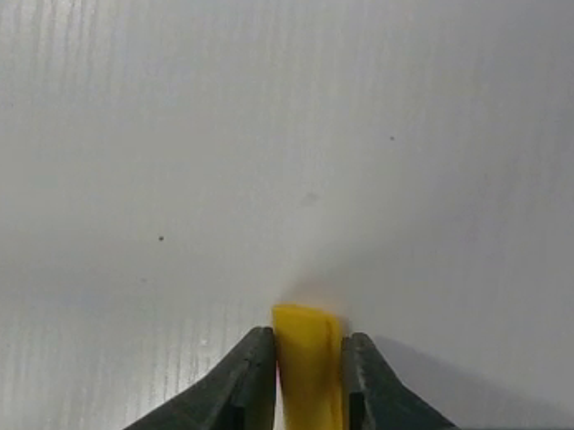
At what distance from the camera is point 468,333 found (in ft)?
0.473

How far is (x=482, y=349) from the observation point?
0.144 meters

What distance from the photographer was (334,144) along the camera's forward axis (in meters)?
0.148

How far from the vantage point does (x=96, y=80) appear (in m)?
0.158

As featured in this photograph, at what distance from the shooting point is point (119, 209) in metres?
0.160

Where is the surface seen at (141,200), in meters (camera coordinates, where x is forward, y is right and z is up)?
(0.158, -0.034, 0.003)

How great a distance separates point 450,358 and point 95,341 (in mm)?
87

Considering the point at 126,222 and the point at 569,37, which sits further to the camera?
the point at 126,222

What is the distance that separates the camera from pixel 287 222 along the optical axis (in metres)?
0.151

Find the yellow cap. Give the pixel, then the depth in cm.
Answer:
[310, 401], 14.8 cm

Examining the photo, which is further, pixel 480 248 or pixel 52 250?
pixel 52 250

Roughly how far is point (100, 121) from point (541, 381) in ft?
0.391

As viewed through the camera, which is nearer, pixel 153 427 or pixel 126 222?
pixel 153 427

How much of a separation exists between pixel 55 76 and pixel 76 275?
0.156ft

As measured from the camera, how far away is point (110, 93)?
0.158 metres

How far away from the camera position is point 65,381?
0.545 feet

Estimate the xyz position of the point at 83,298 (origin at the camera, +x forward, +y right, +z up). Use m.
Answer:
(0.163, -0.050, -0.021)

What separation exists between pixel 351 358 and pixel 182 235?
0.054 meters
